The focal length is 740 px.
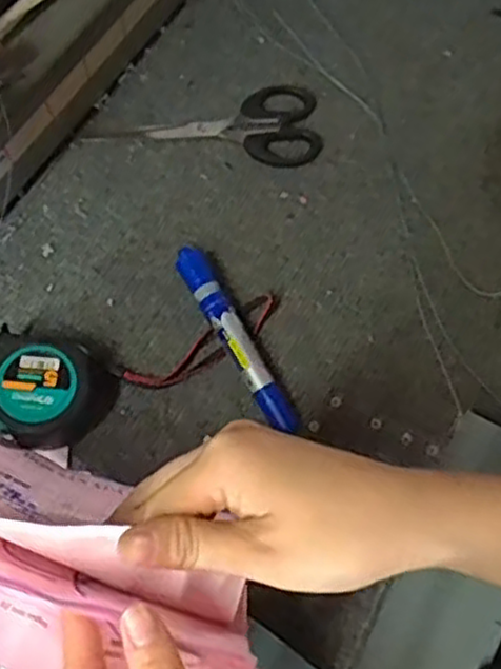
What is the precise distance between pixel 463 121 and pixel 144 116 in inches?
9.67

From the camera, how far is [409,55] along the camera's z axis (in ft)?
1.980

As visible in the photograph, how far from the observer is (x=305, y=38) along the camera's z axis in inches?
23.45

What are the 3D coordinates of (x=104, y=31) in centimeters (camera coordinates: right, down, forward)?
(-10.2, -21.3, 50.7)

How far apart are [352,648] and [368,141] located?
350 mm

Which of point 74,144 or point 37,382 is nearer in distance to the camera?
point 37,382

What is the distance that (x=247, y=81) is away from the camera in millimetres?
579

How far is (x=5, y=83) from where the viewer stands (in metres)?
0.453

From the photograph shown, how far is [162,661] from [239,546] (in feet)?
0.158

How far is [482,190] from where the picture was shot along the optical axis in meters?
0.552

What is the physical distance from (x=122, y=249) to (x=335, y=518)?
0.289m

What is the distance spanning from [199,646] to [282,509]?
6.4cm

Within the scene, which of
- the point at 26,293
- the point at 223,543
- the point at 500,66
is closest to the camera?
the point at 223,543

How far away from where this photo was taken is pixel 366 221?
1.756ft

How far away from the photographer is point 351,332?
1.646ft

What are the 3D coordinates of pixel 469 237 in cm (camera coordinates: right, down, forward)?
(15.5, -6.9, 53.8)

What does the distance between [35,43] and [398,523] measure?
37.3 cm

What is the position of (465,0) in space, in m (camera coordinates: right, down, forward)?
(0.181, -0.281, 0.629)

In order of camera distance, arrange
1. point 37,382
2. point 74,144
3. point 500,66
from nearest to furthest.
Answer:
point 37,382
point 74,144
point 500,66

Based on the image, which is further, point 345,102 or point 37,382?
point 345,102

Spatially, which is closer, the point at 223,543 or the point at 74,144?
the point at 223,543

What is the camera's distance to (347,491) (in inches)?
11.40

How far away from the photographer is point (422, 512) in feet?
0.975
